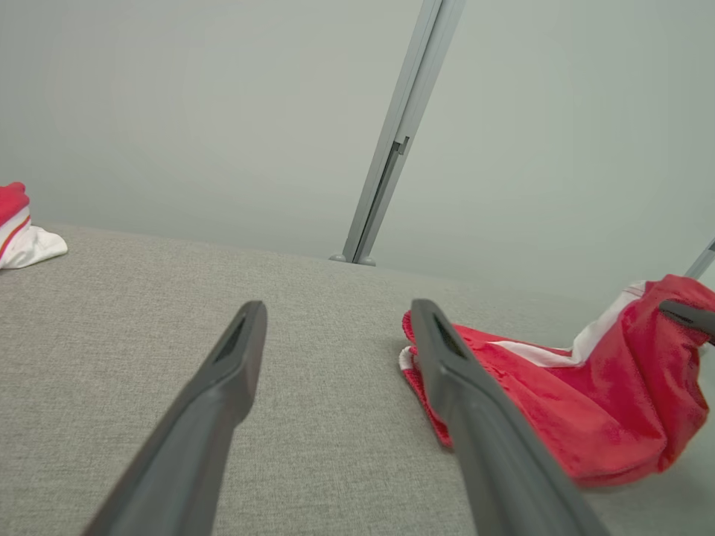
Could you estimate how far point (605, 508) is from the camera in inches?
9.82

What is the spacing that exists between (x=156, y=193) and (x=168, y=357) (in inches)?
18.46

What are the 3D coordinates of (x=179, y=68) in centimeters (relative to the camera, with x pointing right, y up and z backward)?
(-26.6, 29.8, -52.8)

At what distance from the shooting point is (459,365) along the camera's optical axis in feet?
0.265

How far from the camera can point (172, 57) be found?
20.41 inches

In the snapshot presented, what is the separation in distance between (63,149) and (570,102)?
0.895 metres

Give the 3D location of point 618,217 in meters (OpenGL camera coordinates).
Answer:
(0.617, 0.121, -0.870)

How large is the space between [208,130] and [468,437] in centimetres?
63.0

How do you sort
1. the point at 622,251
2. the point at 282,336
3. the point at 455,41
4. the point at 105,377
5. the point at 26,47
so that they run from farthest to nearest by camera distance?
the point at 622,251, the point at 455,41, the point at 26,47, the point at 282,336, the point at 105,377

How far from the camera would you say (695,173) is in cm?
84.5

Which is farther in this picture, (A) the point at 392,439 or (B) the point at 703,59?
(B) the point at 703,59

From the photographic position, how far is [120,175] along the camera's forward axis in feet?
1.914

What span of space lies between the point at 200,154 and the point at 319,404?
1.665ft

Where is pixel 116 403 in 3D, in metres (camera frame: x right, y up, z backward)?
(-0.137, -0.078, -0.205)

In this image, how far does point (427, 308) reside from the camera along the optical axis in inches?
3.94

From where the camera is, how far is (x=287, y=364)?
0.270 metres

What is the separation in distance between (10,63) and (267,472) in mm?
647

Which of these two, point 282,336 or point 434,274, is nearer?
point 282,336

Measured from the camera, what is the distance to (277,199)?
0.675 m

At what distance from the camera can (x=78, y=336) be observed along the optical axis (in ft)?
0.776

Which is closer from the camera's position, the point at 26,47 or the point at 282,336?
the point at 282,336

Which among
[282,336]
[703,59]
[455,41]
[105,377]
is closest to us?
[105,377]

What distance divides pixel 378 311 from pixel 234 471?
0.686 feet
